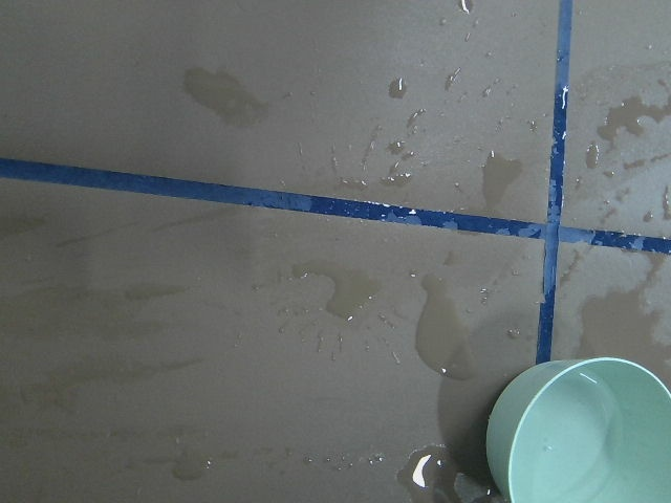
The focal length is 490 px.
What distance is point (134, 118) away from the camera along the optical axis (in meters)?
0.262

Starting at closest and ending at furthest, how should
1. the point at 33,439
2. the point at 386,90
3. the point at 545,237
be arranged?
1. the point at 33,439
2. the point at 386,90
3. the point at 545,237

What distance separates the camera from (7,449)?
24.8 cm

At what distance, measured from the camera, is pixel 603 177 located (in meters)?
0.330

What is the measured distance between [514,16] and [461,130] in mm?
85

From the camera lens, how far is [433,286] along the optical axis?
0.302 metres

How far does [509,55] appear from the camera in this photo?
314 millimetres

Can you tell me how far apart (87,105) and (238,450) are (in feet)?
0.671

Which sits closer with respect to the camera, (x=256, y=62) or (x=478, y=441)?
(x=256, y=62)

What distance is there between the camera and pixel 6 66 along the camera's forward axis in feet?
0.815

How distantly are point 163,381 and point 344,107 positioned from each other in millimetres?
187

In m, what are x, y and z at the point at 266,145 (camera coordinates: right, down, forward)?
(-0.039, -0.062, 0.279)

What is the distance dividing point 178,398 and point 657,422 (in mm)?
286

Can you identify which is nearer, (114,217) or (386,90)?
(114,217)

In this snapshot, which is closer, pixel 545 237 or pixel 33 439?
pixel 33 439

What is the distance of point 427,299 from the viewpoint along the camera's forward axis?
0.986 ft

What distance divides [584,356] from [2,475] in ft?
1.144

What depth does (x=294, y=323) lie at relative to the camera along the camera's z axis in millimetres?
282

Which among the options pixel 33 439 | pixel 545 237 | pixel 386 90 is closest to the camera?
pixel 33 439

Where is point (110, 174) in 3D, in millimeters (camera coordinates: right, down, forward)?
(-120, -43, 259)

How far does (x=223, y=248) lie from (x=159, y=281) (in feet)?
0.125

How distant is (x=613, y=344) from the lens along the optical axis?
33.1 cm

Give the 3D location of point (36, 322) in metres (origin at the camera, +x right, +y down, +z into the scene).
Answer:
(-0.155, 0.035, 0.251)
